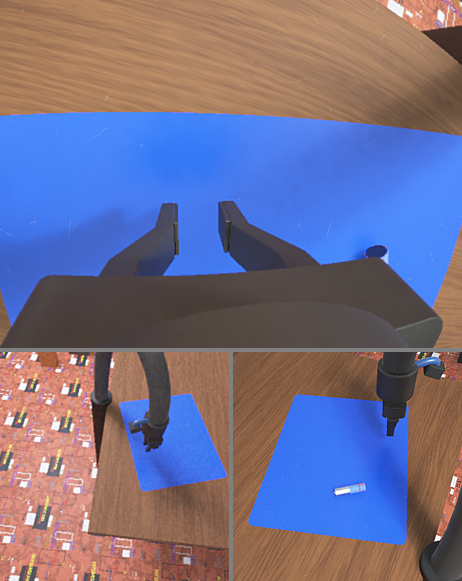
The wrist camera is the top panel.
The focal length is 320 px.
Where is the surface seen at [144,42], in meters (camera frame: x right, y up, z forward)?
(-0.047, 0.075, 0.168)

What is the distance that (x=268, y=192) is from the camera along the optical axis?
0.670ft

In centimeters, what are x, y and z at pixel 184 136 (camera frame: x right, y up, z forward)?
(-2.7, 2.2, 18.5)

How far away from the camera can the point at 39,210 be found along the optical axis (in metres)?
0.179

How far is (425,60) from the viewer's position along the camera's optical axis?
205mm

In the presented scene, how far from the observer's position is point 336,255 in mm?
228

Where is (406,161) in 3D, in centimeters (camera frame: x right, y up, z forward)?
(13.5, 0.9, 22.1)

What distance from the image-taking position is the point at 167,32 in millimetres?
169

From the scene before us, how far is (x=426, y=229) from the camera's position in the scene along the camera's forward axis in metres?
0.242

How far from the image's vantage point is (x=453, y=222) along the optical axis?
0.249 m

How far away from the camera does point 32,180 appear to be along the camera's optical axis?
6.82 inches

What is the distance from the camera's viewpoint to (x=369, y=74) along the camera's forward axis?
19.9 cm
